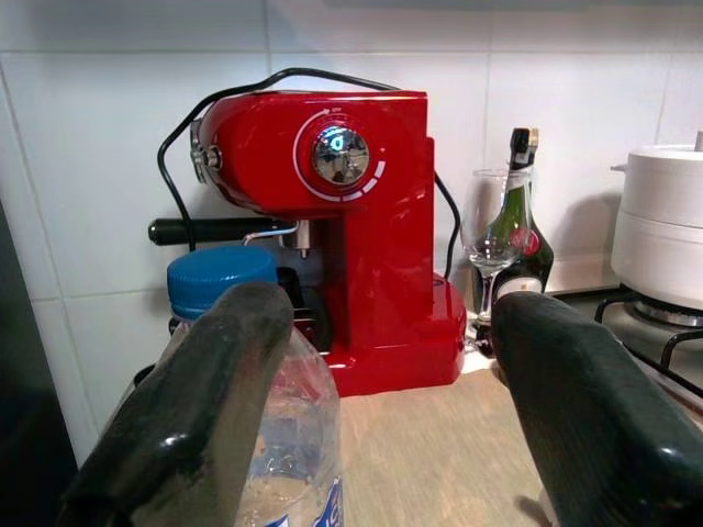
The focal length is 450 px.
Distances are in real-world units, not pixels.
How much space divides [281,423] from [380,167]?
28.7 centimetres

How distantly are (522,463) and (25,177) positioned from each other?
61.1cm

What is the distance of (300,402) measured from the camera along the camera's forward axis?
12.9cm

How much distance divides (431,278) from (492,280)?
5.87 inches

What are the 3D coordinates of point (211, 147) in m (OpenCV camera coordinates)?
(-0.119, -0.099, 0.371)

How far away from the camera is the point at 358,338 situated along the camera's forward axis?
430 millimetres

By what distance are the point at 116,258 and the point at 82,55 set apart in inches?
9.48

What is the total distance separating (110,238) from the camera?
565 mm

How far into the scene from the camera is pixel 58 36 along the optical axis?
49.0cm

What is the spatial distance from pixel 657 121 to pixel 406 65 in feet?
1.353

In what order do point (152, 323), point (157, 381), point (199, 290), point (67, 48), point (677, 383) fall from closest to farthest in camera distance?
point (157, 381) < point (199, 290) < point (677, 383) < point (67, 48) < point (152, 323)

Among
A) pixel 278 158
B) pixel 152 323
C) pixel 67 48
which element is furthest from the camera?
pixel 152 323

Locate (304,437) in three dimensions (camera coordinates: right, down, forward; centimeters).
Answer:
(-1.4, 5.0, 12.9)

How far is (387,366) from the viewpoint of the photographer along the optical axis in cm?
43.7

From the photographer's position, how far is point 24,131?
512 millimetres

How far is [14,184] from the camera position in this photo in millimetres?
527

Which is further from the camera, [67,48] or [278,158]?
[67,48]

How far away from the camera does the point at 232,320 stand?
76 millimetres

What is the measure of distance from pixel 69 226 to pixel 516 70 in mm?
618

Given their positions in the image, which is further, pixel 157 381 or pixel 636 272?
pixel 636 272

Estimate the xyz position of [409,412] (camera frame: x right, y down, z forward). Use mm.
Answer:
(52, 137, 416)

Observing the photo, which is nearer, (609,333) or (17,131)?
(609,333)

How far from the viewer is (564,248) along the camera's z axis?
0.699 metres
